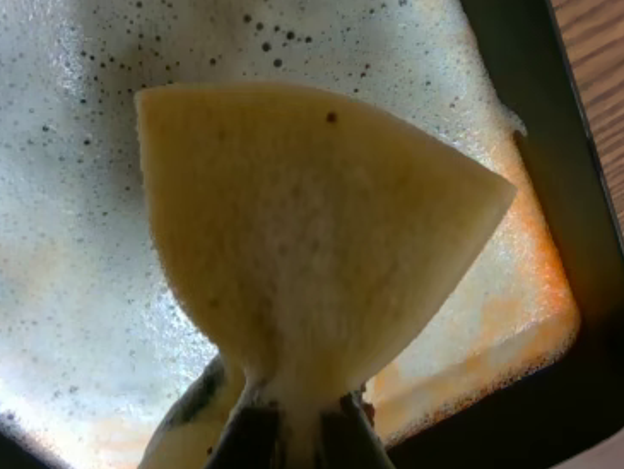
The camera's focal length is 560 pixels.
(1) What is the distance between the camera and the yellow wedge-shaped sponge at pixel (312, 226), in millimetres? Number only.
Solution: 85
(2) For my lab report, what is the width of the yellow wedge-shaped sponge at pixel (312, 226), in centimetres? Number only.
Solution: 6
